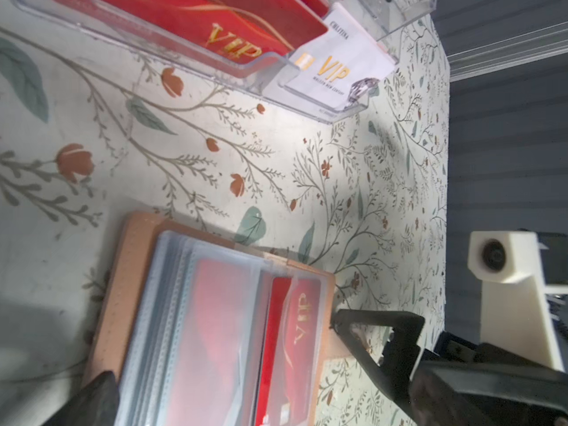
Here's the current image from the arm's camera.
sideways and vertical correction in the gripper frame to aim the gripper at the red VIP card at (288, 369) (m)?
Right: 0.017 m, down: 0.069 m
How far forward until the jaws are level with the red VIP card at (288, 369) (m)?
0.060 m
